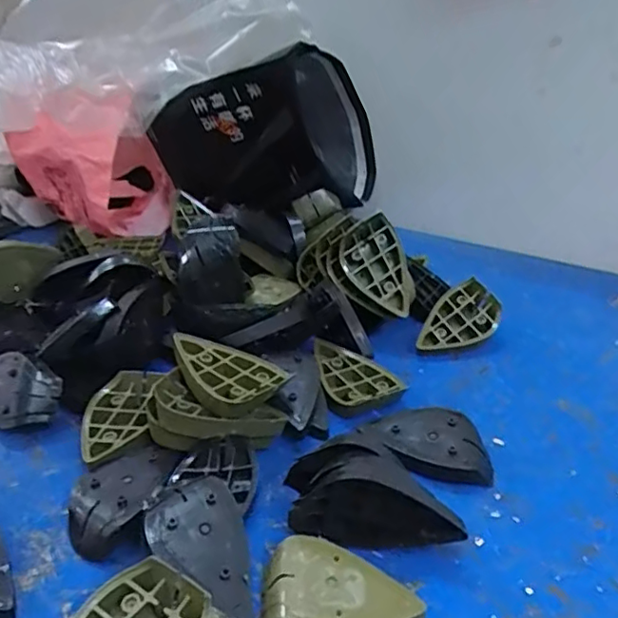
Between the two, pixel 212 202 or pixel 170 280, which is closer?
pixel 170 280

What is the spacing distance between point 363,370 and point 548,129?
0.50m

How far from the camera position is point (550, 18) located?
832 mm

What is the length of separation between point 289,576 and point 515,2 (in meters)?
0.81

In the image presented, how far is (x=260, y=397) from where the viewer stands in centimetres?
56.4

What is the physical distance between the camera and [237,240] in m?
0.78

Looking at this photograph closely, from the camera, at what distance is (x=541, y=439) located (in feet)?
2.01

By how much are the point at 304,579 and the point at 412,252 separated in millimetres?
586

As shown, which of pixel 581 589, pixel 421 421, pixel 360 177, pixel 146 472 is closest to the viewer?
pixel 581 589

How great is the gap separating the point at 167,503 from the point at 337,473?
0.14m

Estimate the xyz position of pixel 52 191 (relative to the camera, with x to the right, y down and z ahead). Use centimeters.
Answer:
(-39.2, -18.0, 89.7)

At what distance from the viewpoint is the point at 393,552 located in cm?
49.1

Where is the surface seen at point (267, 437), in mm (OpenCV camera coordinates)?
(-41, 127, 577)

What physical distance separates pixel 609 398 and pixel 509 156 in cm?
43.6

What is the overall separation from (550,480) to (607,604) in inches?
4.86

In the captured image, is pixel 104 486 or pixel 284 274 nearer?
pixel 104 486

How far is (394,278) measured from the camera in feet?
2.38

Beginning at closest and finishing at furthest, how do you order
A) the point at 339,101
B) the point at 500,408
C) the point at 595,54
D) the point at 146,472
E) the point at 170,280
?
the point at 146,472
the point at 500,408
the point at 170,280
the point at 595,54
the point at 339,101

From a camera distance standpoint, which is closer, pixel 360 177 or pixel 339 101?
pixel 339 101

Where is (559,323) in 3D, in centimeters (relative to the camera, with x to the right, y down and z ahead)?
(33.8, 2.0, 79.3)

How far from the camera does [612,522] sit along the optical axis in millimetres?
521

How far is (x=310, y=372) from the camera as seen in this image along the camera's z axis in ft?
2.09

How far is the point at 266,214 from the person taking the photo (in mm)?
845
